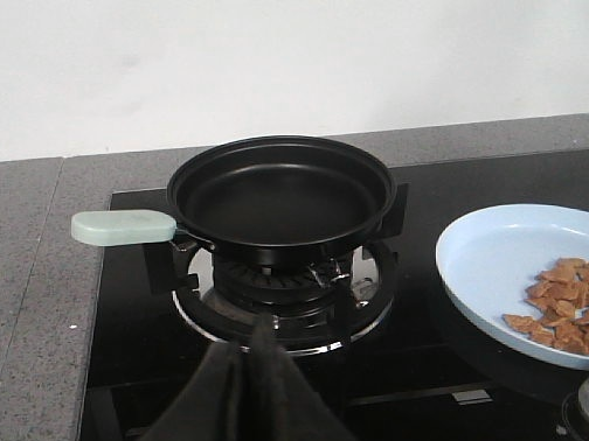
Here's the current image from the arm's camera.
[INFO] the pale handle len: 61 mm
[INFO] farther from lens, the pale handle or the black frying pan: the black frying pan
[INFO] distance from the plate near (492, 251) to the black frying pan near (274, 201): 187 mm
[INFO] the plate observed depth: 477 mm
